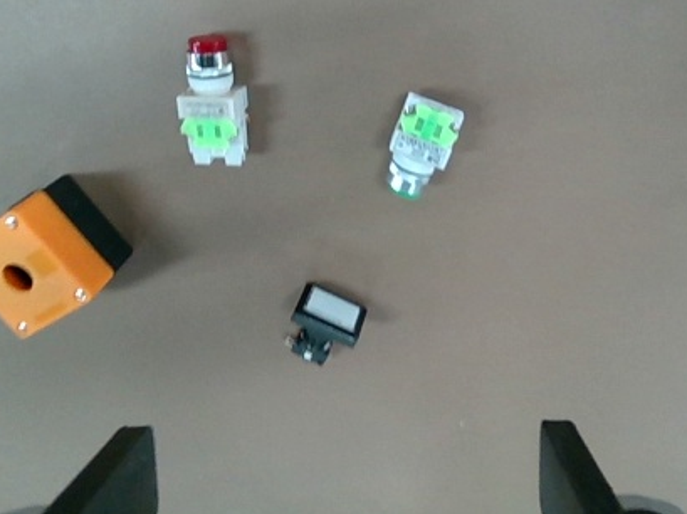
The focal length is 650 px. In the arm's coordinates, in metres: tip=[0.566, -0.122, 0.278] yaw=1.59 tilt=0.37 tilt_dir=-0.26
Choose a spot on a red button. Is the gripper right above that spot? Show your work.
Red button: at (212, 103)
Where the gripper would land: (420, 111)
Offset right in the image ≈ -0.129 m
Offset up in the image ≈ 0.004 m
Image right, in the arm's axes = (cos(yaw), sin(yaw)) = (cos(1.59), sin(1.59)) = (-0.019, 1.000)
Image up, in the arm's axes = (-sin(yaw), cos(yaw)) = (-1.000, -0.019)
Move = offset right × image right + offset up × image up = -0.129 × (-0.019, 1.000) + 0.004 × (-1.000, -0.019) = (-0.002, -0.129) m
New position = tip + move = (0.566, -0.122) + (-0.002, -0.129) = (0.564, -0.251) m
Distance to move = √((-0.002)² + (-0.129)²) = 0.129 m
Lined up (within 0.02 m)? 0.129 ≥ 0.02, so no
